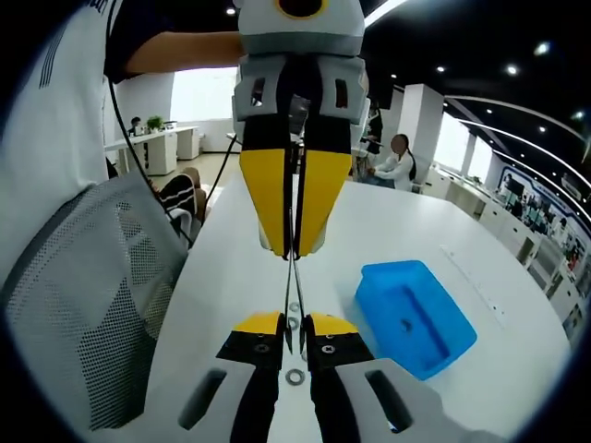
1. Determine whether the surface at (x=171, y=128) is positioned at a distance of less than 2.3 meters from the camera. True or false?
False
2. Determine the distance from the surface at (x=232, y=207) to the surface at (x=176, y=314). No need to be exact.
0.30 meters
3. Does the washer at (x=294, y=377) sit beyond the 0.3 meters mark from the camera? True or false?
False
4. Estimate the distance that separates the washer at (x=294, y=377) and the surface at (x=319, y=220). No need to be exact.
0.17 meters
